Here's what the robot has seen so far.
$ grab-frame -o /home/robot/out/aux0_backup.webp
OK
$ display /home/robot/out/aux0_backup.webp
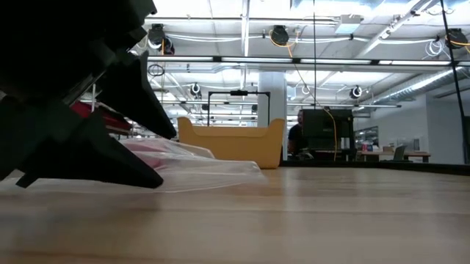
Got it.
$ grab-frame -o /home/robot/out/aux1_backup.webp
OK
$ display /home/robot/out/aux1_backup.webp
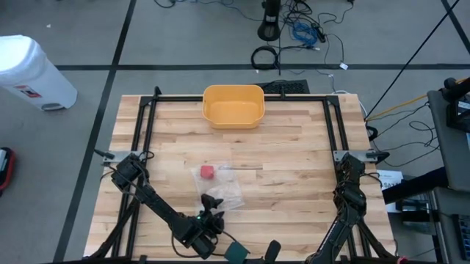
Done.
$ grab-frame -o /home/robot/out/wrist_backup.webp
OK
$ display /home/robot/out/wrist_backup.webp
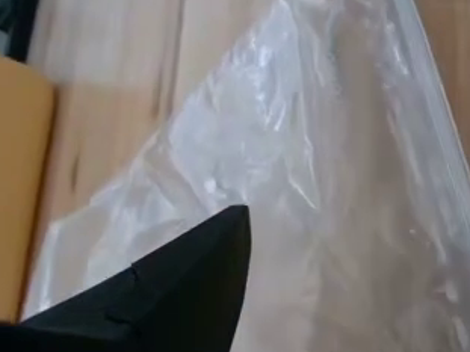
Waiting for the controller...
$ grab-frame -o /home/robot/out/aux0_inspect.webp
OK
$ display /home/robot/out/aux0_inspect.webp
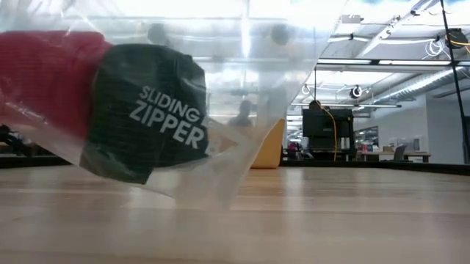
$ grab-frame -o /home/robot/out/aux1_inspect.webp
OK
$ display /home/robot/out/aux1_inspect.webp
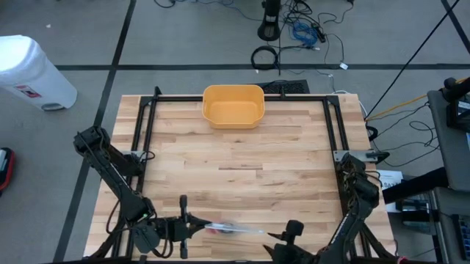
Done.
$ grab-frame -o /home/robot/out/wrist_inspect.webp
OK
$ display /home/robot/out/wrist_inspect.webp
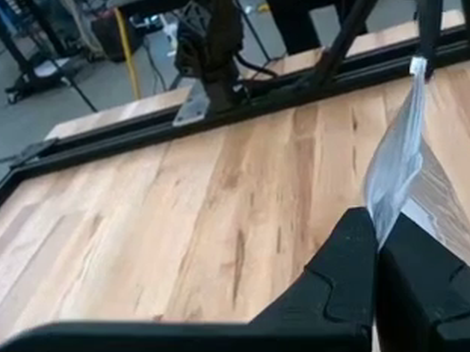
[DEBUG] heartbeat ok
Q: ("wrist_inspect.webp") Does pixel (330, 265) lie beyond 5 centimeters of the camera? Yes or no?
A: Yes.
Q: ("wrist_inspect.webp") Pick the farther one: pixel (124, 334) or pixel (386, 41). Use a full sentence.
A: As for pixel (124, 334) and pixel (386, 41), the farther away is pixel (386, 41).
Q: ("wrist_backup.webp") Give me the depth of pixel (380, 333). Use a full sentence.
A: In camera coordinates, pixel (380, 333) has a depth of 13.6 centimeters.
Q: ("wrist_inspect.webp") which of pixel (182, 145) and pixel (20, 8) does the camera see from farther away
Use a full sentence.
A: Depth comparison of pixel (182, 145) and pixel (20, 8): the farther is pixel (20, 8).
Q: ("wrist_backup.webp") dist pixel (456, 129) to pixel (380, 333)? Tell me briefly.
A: Straight-line distance, pixel (456, 129) to pixel (380, 333): 6.2 centimeters.
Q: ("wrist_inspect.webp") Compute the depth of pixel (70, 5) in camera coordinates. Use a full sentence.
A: Along the camera's viewing axis, pixel (70, 5) is 453.2 centimeters out.
